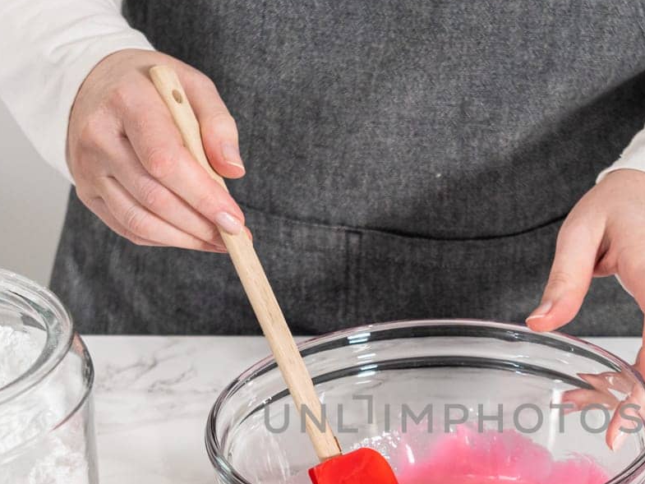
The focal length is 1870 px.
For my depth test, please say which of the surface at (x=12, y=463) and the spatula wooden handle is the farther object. The spatula wooden handle.
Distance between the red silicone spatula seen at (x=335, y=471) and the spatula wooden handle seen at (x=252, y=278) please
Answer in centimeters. 10.8 cm.
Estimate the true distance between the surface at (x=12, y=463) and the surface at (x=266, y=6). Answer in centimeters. 47.7 cm.
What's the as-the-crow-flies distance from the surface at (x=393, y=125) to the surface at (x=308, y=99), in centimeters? 5.6 cm.
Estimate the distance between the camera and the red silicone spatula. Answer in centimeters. 91.3 cm.
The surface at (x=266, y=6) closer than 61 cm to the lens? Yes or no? No.
